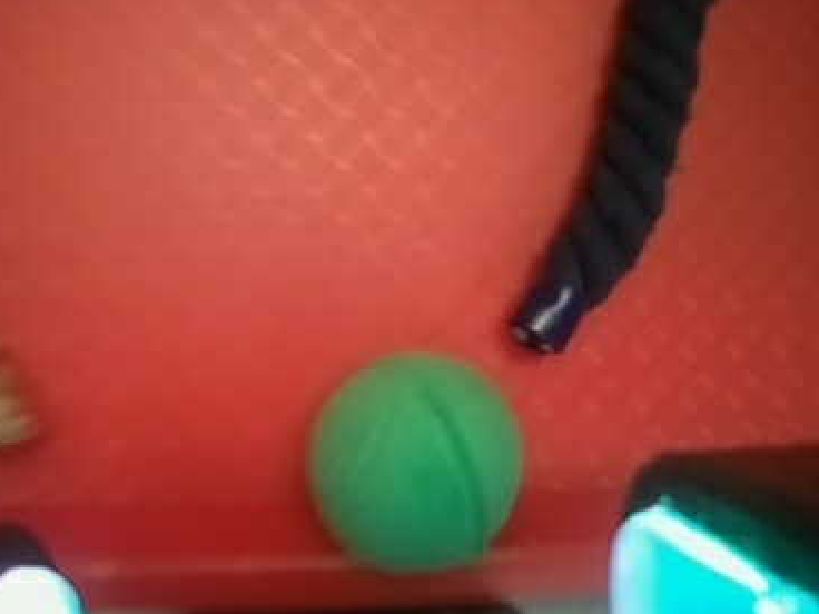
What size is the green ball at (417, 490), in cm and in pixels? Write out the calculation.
Actual span ≈ 4.2 cm
Opposite edges: (417, 354), (417, 572)
Apparent span = 572 - 354 = 218 px
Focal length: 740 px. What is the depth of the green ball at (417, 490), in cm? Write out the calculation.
Distance from the camera = focal length × actual span / apparent span = 740 × 4.2 / 218 = 14.3 cm
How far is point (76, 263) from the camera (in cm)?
15.7
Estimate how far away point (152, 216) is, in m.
0.159
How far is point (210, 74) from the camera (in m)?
0.160
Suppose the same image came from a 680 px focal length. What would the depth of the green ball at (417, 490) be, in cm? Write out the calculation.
Distance from the camera = focal length × actual span / apparent span = 680 × 4.2 / 218 = 13.1 cm
